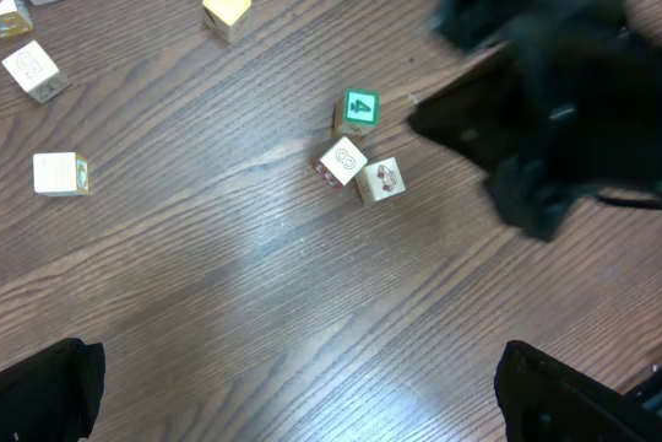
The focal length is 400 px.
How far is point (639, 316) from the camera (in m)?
0.394
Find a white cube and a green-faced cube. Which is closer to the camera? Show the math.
White cube: pixel (31, 66), depth ≈ 30.1 cm
Green-faced cube: pixel (358, 104), depth ≈ 33.6 cm
Depths: 30.1 < 33.6
Closer: white cube
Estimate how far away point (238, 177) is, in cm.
35.0
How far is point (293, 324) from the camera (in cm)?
35.0
